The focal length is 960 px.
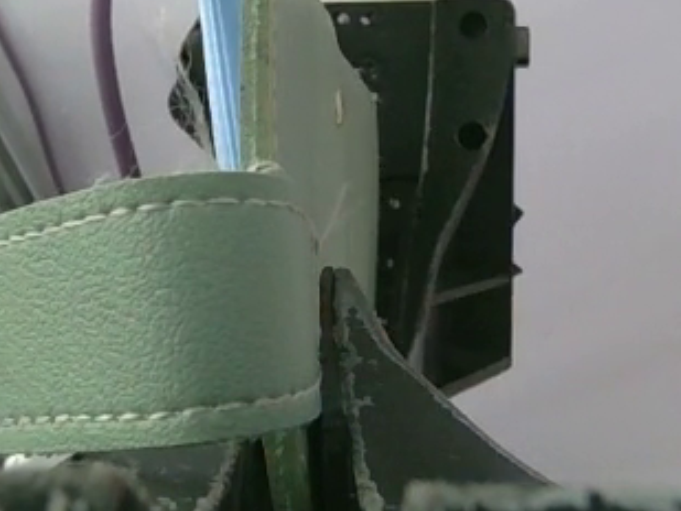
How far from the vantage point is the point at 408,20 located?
0.840 feet

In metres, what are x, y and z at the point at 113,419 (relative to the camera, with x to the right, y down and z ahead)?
(-0.019, 0.014, 0.082)

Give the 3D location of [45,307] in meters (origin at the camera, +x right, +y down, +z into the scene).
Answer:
(-0.027, 0.005, 0.087)

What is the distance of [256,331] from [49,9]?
728 millimetres

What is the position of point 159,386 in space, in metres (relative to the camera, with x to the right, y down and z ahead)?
(-0.015, 0.011, 0.081)

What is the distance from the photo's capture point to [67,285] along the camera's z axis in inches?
3.38

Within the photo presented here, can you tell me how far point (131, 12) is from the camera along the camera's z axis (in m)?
0.73

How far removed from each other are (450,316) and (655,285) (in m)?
0.50

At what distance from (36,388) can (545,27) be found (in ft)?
2.09

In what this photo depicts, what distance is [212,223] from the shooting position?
85 millimetres

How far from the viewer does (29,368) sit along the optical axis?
88 mm

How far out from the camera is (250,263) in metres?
0.09

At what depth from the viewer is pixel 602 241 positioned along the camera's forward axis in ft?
2.33

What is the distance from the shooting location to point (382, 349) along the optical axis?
11.1cm

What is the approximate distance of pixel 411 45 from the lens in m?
0.25
